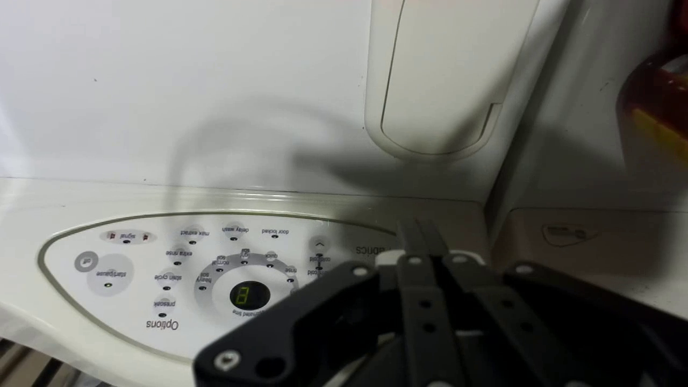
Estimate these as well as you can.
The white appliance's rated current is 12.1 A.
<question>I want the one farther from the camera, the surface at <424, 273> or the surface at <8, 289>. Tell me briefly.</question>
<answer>I'd go with the surface at <8, 289>.</answer>
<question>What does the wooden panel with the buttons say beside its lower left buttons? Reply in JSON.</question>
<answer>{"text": "Options", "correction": "The panel isn't wooden; it looks like white and gray plastic."}</answer>
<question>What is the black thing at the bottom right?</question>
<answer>It is the robot's gripper.</answer>
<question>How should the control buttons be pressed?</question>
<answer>Press them gently with one closed fingertip, straight in, so that neighboring buttons aren't hit.</answer>
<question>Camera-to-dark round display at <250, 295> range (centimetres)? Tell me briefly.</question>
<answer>The dark round display at <250, 295> sits about 34.6 centimetres away.</answer>
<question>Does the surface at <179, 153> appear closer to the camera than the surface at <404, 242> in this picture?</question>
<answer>nope</answer>
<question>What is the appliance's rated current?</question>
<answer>12.1 A</answer>
